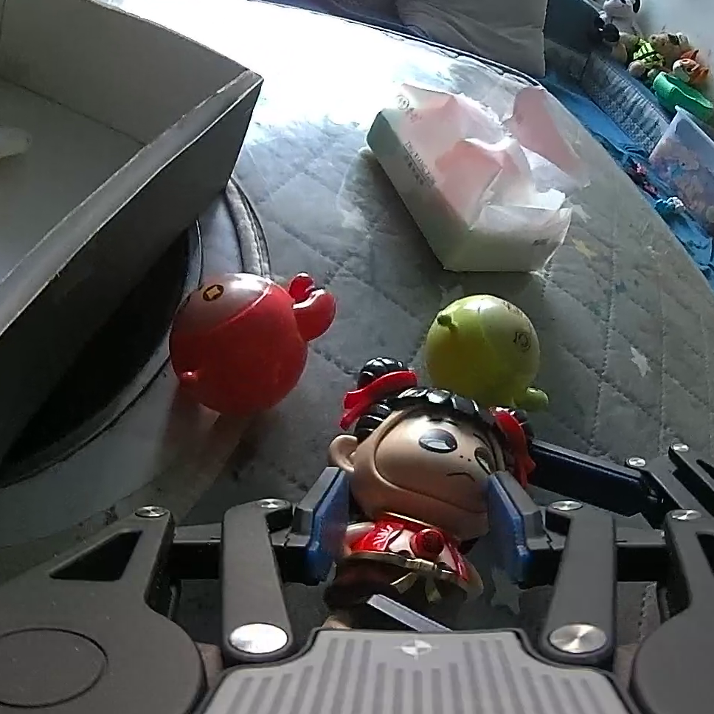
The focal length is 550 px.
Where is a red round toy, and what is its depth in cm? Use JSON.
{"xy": [243, 347], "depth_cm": 16.5}
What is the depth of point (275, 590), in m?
0.072
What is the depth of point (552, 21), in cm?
191.1
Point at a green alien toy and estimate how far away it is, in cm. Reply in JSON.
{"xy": [482, 344], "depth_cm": 21.9}
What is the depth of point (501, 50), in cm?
172.7
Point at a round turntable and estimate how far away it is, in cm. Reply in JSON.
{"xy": [239, 222], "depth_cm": 26.0}
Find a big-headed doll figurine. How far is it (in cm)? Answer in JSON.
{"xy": [427, 473], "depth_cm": 15.2}
